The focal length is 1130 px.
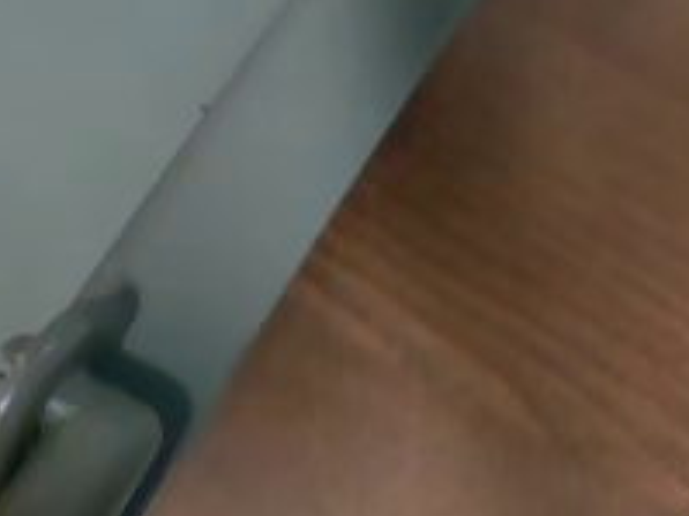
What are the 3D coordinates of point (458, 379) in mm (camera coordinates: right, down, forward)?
(40, 42, 388)

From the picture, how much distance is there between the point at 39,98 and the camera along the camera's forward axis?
39.5 centimetres

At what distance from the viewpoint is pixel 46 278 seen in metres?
0.379

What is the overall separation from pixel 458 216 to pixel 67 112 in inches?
5.40

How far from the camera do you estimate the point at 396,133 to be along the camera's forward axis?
0.413 metres

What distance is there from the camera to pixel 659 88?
422 millimetres

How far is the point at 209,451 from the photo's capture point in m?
0.379

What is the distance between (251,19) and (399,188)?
7.9cm

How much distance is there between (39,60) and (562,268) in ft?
0.633

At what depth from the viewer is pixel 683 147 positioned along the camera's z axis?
41.6cm

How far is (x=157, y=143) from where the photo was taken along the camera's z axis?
0.391 m

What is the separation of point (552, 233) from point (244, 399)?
0.123 m

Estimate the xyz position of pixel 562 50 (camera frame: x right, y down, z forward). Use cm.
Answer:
(8.4, -8.0, 42.6)

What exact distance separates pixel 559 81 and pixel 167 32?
143 millimetres

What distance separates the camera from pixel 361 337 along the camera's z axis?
0.391m

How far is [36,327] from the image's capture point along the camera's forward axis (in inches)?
14.80

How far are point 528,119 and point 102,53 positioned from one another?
0.498ft

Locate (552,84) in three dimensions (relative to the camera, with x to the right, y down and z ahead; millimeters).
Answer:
(79, -66, 421)
